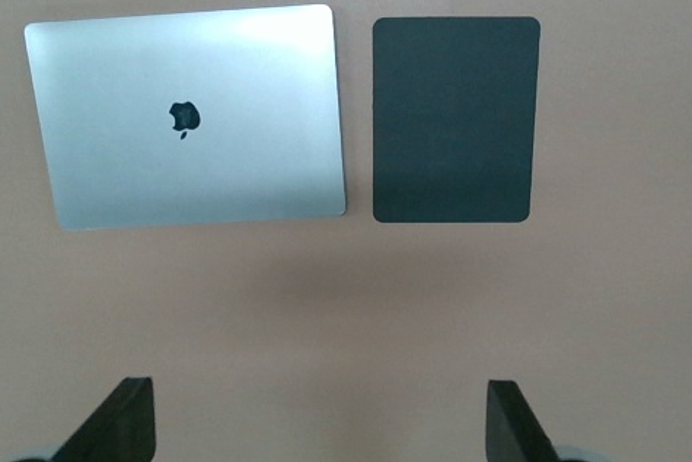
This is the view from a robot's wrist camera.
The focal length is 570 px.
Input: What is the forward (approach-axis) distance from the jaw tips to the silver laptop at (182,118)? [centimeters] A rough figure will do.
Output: about 40 centimeters
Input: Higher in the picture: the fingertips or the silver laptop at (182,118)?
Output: the silver laptop at (182,118)
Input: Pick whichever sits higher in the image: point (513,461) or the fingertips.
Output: the fingertips
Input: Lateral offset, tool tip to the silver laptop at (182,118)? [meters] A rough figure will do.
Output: 0.16 meters to the left
